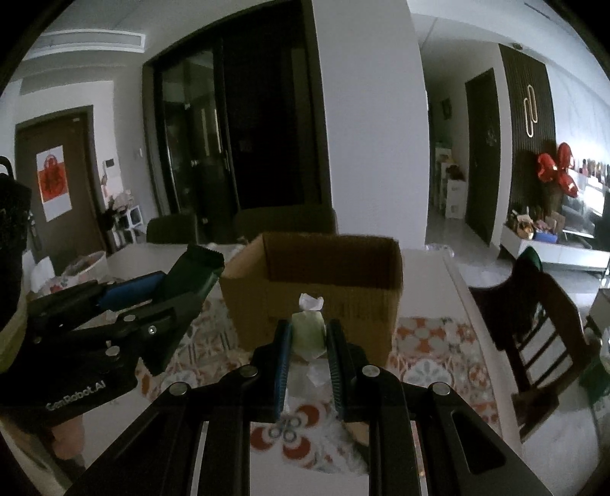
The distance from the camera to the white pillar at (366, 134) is 1145mm.
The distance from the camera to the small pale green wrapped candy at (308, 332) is 114mm.
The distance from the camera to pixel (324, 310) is 260mm.
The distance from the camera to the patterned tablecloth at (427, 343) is 333mm.
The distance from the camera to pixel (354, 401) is 67mm.
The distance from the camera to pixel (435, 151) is 3174mm.
